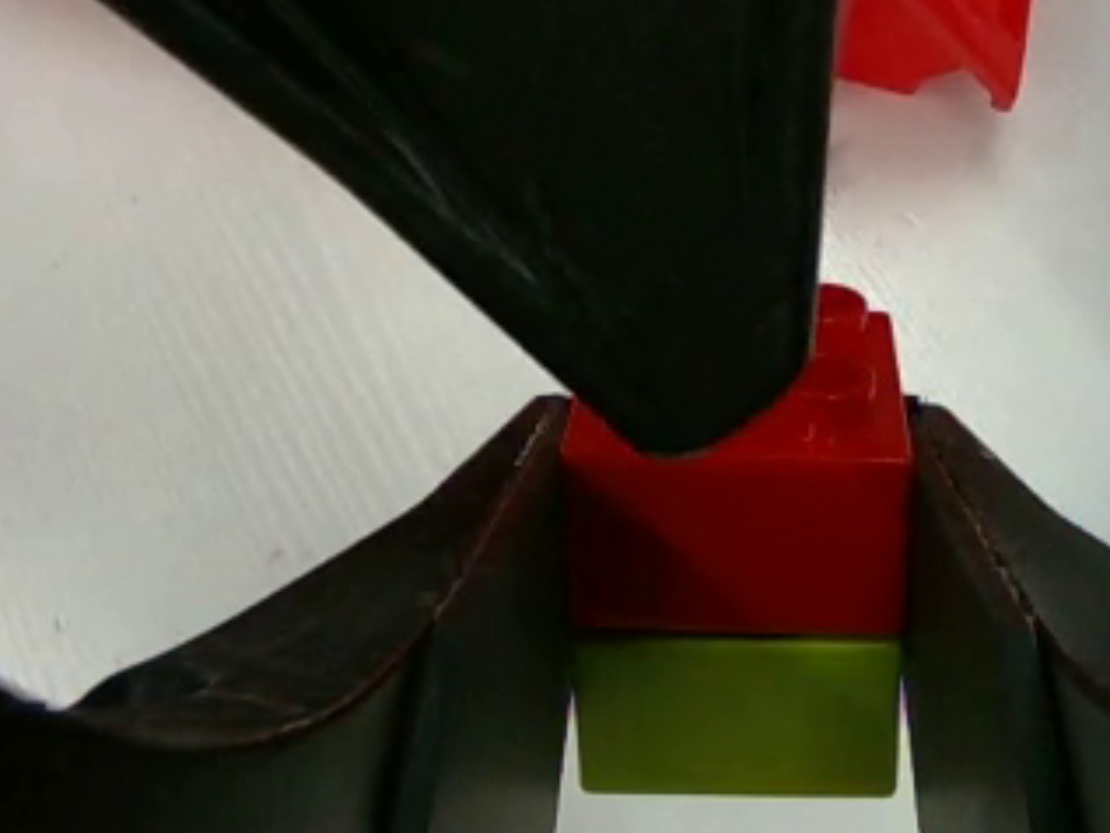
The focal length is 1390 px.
I need the length of the lime green brick at (x=681, y=715). Approximately 3.0 centimeters.
